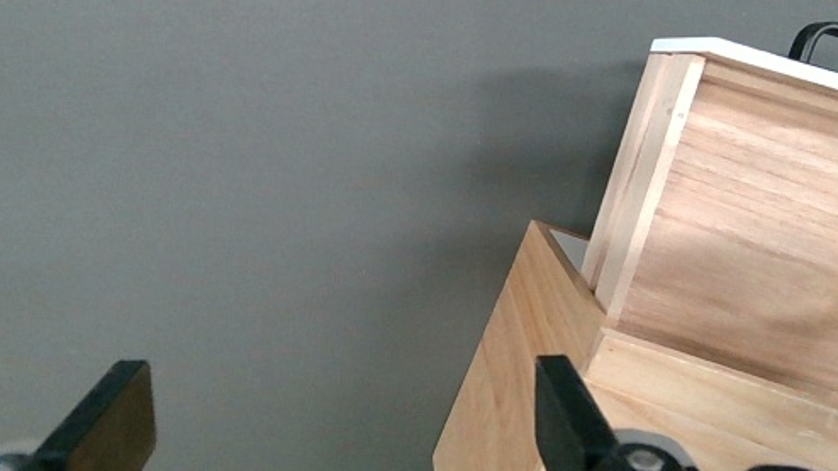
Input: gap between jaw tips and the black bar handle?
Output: 37.9 cm
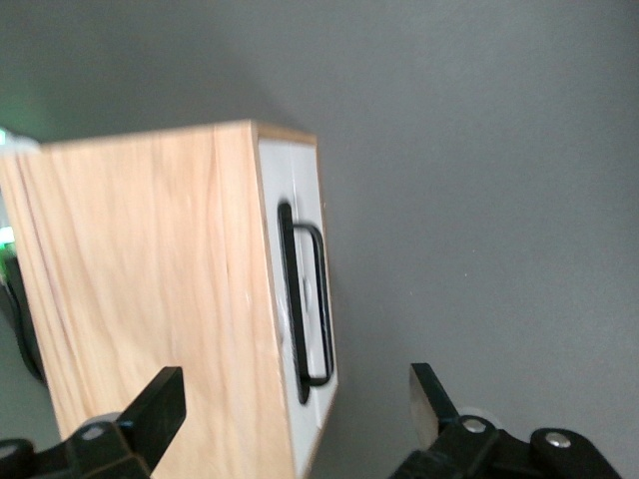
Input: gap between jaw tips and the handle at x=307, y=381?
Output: 23.4 cm
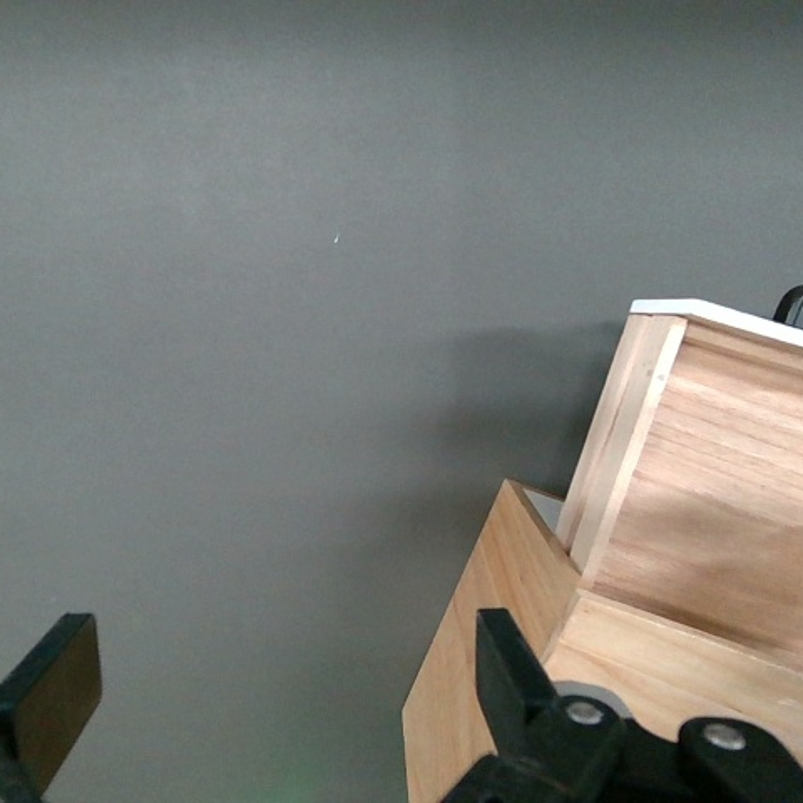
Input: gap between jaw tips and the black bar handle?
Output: 38.4 cm
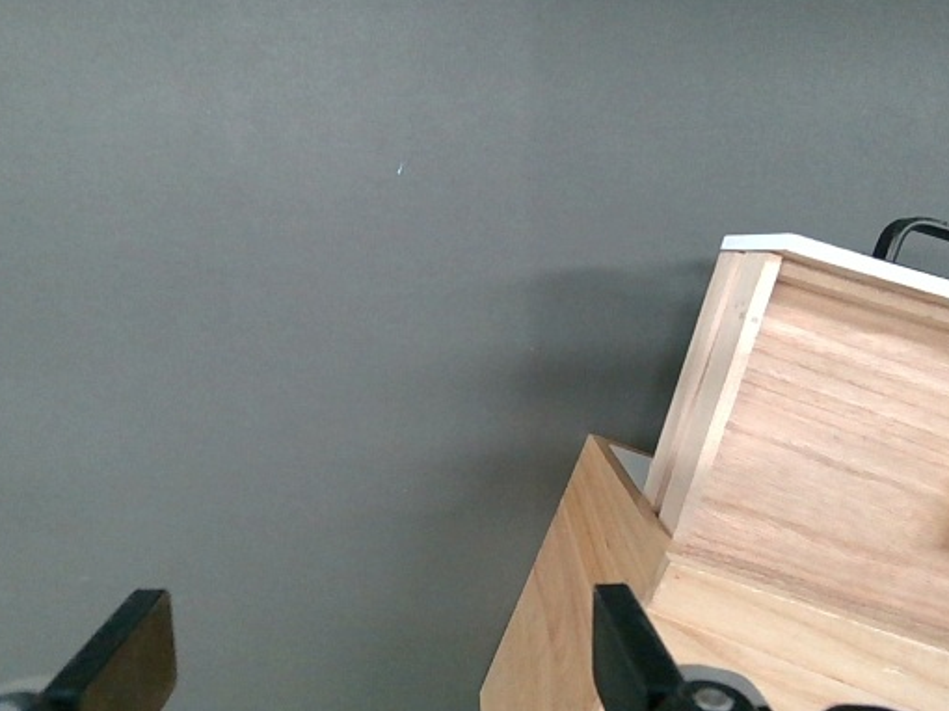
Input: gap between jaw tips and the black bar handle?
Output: 40.6 cm
